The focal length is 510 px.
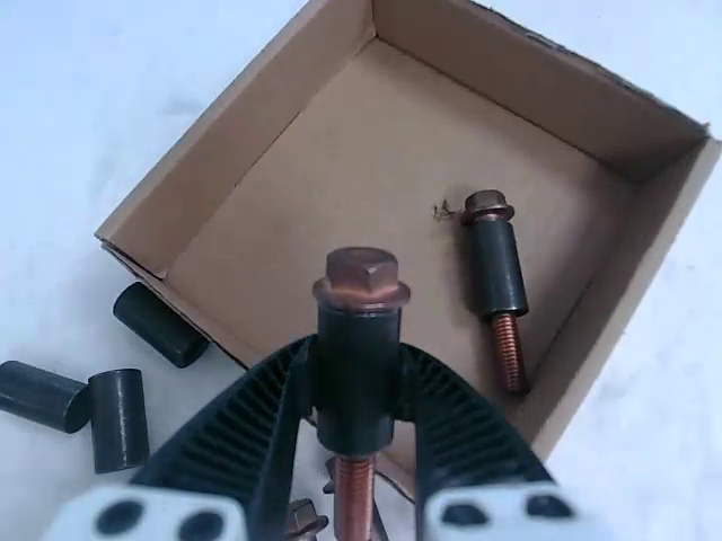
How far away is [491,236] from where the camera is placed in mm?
196

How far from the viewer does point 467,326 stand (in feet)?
0.66

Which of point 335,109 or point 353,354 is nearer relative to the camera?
point 353,354

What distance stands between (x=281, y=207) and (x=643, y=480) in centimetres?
17.6

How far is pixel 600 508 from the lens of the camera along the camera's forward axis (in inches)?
7.23

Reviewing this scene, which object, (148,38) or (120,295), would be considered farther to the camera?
(148,38)

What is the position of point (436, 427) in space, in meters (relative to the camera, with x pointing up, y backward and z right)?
(-0.029, -0.094, 0.012)

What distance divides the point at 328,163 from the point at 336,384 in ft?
0.44

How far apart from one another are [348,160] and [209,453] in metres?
0.16

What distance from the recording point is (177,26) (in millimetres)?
254

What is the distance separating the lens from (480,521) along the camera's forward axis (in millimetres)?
73

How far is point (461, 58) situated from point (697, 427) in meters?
0.17

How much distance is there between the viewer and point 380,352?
0.367ft

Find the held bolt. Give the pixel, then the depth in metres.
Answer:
(359, 339), 0.109 metres

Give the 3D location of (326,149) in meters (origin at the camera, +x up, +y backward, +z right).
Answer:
(0.054, -0.227, -0.020)

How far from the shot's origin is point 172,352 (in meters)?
0.19

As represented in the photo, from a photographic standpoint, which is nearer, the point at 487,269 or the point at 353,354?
the point at 353,354

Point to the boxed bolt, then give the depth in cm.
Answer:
(496, 283), 19.1 cm

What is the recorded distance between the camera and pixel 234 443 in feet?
0.29
